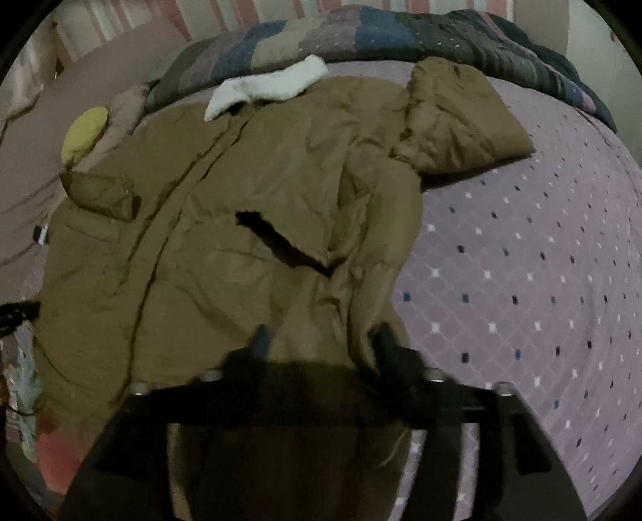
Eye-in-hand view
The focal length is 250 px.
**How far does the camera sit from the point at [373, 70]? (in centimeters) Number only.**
45

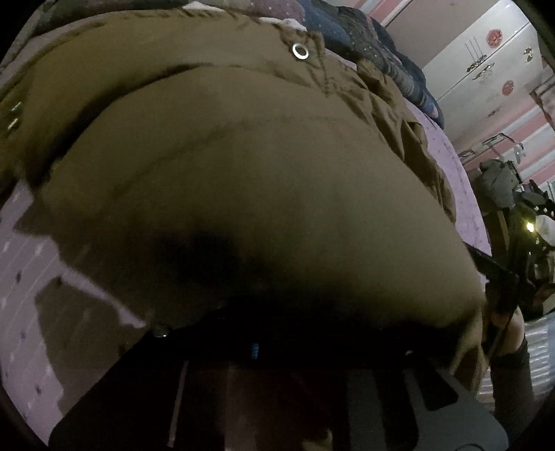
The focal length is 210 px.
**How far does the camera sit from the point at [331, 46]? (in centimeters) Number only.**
38

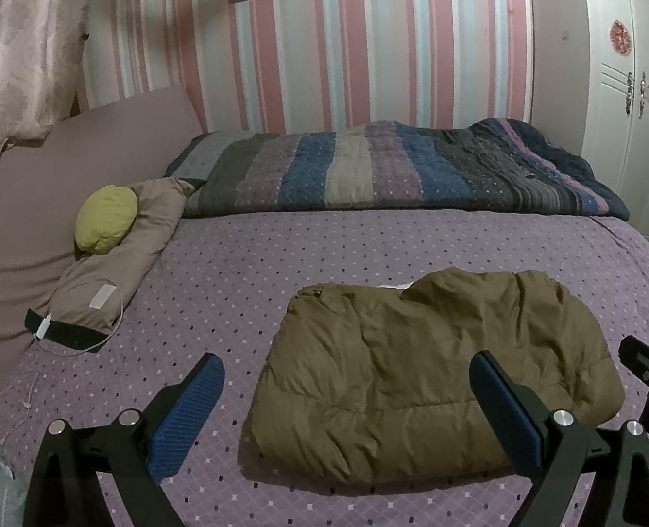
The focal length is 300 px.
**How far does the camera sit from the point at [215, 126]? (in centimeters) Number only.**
175

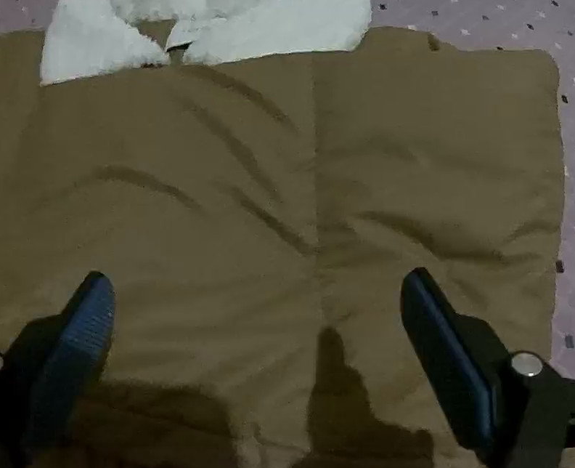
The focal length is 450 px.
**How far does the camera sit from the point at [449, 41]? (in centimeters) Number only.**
35

